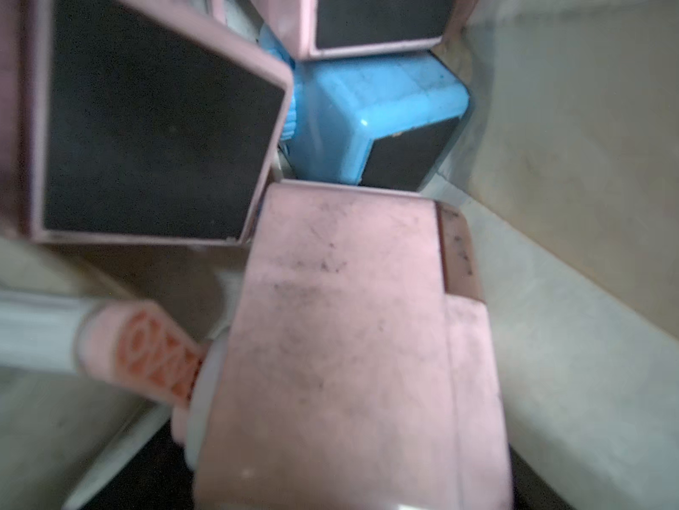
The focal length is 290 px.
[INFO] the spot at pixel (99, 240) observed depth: 6.1 centimetres
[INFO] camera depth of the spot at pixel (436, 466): 5.5 centimetres
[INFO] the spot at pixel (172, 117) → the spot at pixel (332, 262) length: 4.6 centimetres
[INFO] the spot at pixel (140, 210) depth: 6.4 centimetres
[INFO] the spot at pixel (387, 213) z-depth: 7.9 centimetres
